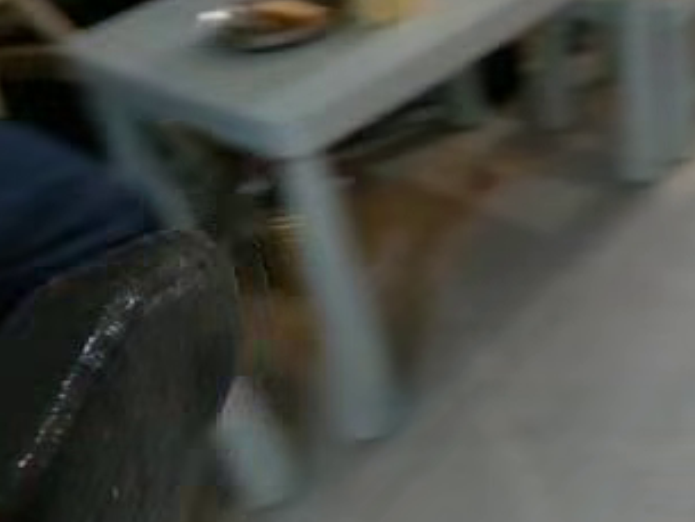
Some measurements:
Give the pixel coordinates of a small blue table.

[406, 26]

